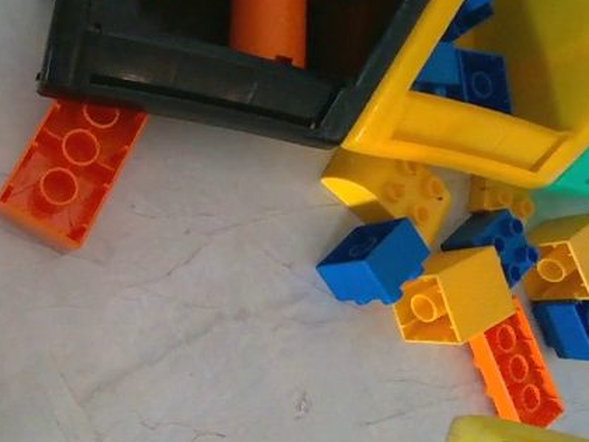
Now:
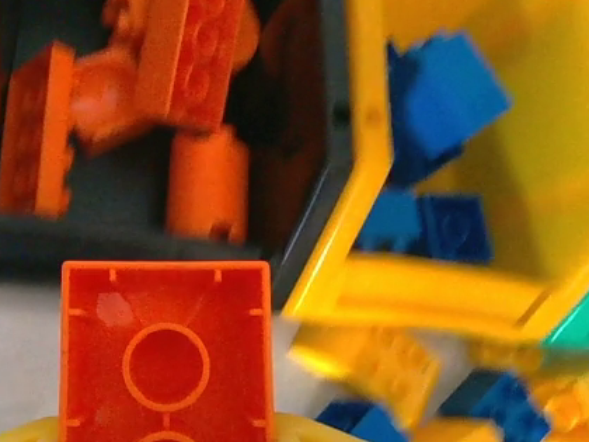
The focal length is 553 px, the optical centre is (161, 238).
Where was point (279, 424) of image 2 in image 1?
moved
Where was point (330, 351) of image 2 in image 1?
[357, 181]
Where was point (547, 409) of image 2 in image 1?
[536, 251]
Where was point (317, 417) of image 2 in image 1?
[343, 240]
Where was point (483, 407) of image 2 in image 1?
[484, 237]
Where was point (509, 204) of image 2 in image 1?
[529, 63]
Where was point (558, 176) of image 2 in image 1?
[582, 33]
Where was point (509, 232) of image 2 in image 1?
[525, 90]
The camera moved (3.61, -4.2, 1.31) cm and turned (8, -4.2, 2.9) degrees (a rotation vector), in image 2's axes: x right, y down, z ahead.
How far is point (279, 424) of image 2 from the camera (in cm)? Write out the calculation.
In image 1: it moved, so can't triangulate
Estimated depth ≈ 8.5 cm
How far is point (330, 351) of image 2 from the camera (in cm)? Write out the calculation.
In image 1: (357, 181)
Lens distortion: small
Without the rotation = (357, 181) rotated by (-8, 4.2, -2.9) degrees = (401, 247)
Shift in y = 247 - 351 = -104 px
Pixels from centre = 247 - 238 = 9 px
Depth = (focal length · move down - pixels from centre · move ahead) / shift = (553 · (-4.2) - 9 · 1.31) / (-104) = (-2322.6 - 11.79) / (-104) = -2334.39 / (-104) = 22.4 cm
